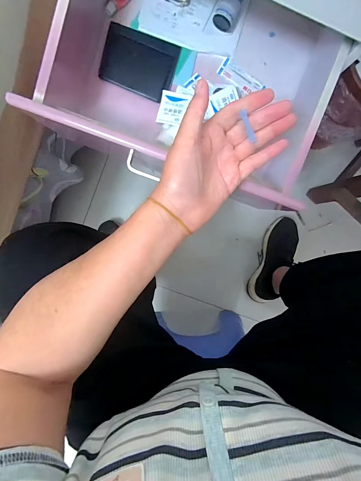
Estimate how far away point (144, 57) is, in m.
0.388
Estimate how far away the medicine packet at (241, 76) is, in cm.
40.2
